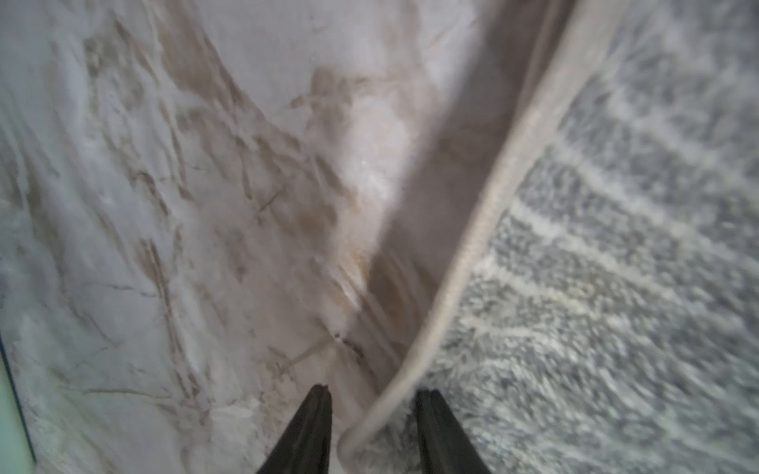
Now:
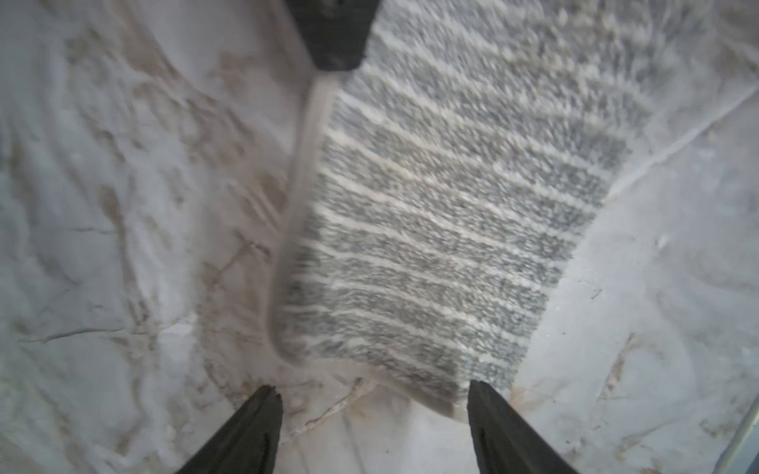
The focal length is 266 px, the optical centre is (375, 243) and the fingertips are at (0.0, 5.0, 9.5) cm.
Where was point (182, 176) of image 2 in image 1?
[245, 241]
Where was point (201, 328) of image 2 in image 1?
[263, 416]
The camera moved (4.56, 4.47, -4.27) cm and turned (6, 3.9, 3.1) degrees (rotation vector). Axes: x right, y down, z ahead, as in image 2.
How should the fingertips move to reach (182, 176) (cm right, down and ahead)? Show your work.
In image 1: (245, 241)
Lens distortion: small
With the camera's turn undone = (245, 241) rotated by (-6, -3.9, -3.1) degrees = (222, 277)
Shift in y = 277 - 176 = 101 px
Pixels from centre = 277 - 243 = 34 px
Depth = (focal length × move down - pixels from centre × move ahead) / shift = (266 × 4.47 - 34 × (-4.27)) / 101 = (1189.02 - (-145.18)) / 101 = 1334.2 / 101 = 13.2 cm
Right of the camera ≈ -9.6 cm
Down from the camera ≈ -3.2 cm
Offset = (right, down, depth) - fingertips = (-9.6, -3.2, 13.2) - (0.0, 5.0, 9.5) = (-9.6, -8.2, 3.7) cm
Between the fingers? no
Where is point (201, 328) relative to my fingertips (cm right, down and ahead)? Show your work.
In image 1: (263, 416)
Lens distortion: small
With the camera's turn undone = (263, 416) rotated by (-6, -3.9, -3.1) degrees = (242, 473)
Shift in y = 473 - 328 = 145 px
Pixels from centre = 473 - 243 = 230 px
Depth = (focal length × move down - pixels from centre × move ahead) / shift = (266 × 4.47 - 230 × (-4.27)) / 145 = (1189.02 - (-982.1)) / 145 = 2171.12 / 145 = 15.0 cm
Right of the camera ≈ -9.9 cm
Down from the camera ≈ 4.5 cm
Offset = (right, down, depth) - fingertips = (-9.9, 4.5, 15.0) - (0.0, 5.0, 9.5) = (-9.9, -0.5, 5.5) cm
Between the fingers? no
